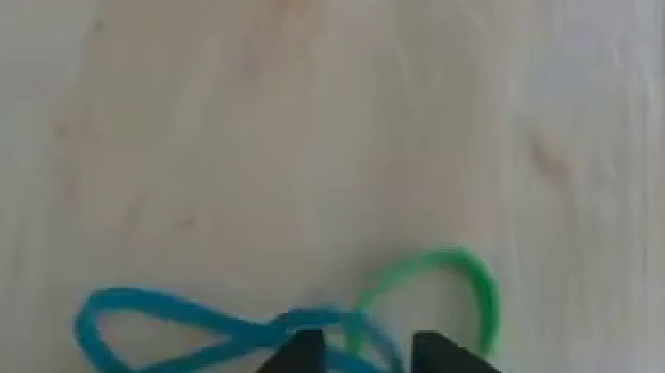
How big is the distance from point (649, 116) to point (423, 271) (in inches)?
2.85

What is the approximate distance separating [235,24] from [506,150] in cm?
6.5

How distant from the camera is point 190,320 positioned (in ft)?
0.417

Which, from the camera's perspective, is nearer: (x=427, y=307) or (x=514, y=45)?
(x=427, y=307)

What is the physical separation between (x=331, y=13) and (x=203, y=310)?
0.070 m

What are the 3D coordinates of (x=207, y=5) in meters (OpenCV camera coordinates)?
(-0.026, -0.037, 0.147)

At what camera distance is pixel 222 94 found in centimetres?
14.2

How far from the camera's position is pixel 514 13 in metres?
0.168

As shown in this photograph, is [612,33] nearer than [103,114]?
No

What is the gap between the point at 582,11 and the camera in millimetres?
173

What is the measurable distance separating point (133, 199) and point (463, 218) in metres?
0.068

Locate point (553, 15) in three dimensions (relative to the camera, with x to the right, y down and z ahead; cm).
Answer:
(5.3, -4.0, 17.1)

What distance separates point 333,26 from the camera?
15.3 centimetres

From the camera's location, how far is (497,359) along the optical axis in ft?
0.464

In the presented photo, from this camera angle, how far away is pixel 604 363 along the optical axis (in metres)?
0.148

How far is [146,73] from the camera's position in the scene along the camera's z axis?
13.9cm

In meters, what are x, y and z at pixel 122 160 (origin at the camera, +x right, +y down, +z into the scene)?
(-0.040, -0.005, 0.132)

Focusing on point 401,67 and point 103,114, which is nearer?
point 103,114

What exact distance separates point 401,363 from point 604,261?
54 millimetres

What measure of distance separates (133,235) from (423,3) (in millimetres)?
83

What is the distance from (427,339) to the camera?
0.334 ft
